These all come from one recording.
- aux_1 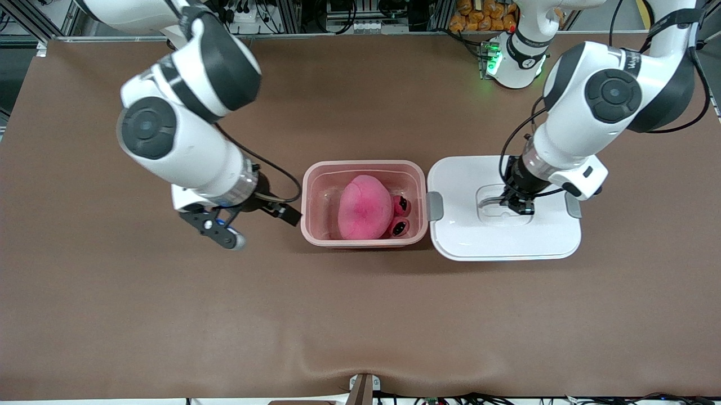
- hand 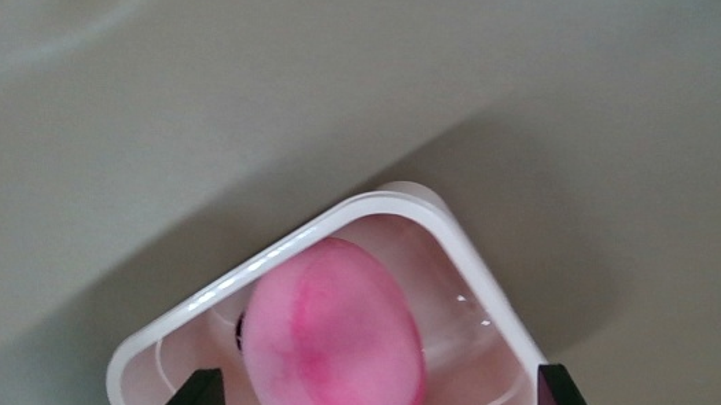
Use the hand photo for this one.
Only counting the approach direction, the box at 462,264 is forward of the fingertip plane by 20 cm.
